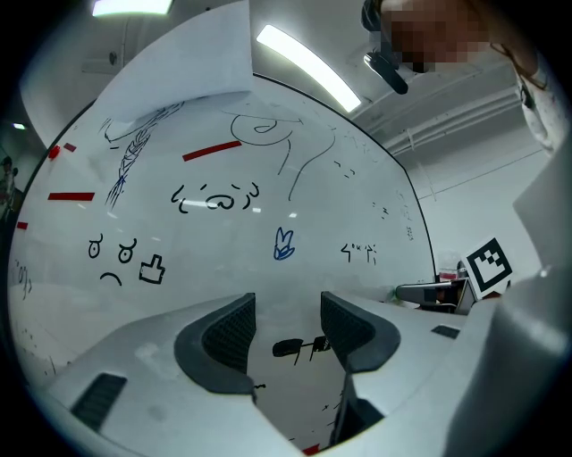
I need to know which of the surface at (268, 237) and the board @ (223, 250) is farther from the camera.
The surface at (268, 237).

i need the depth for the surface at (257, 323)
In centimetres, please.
11.1 cm.

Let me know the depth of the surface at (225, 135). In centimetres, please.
16.3 cm.

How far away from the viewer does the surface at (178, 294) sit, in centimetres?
9.2 cm.

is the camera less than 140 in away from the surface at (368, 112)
Yes.

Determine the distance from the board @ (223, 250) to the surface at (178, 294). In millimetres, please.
59 mm.

